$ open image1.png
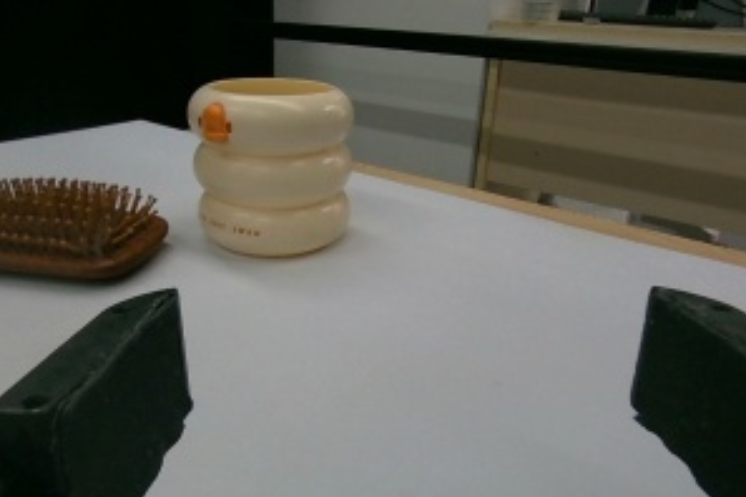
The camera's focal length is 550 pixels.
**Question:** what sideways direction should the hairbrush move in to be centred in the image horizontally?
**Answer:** right

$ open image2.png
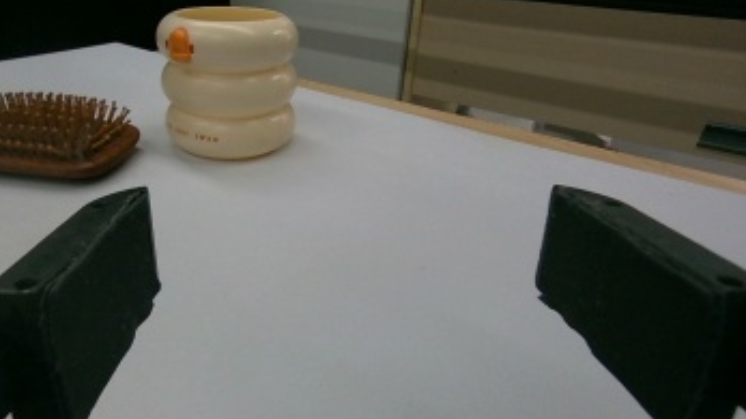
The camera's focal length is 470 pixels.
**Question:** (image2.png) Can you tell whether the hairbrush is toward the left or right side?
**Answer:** left

